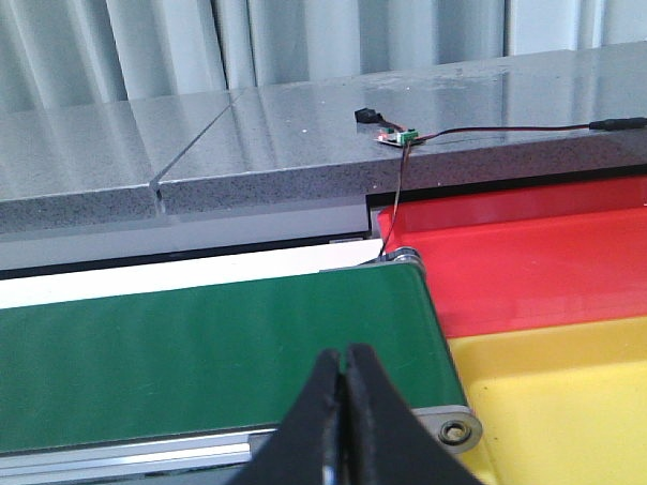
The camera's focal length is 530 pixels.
Next target the yellow tray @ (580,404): what gripper-frame move gets the fingertips there?
I'd say 150 millimetres right, 145 millimetres down and 187 millimetres forward.
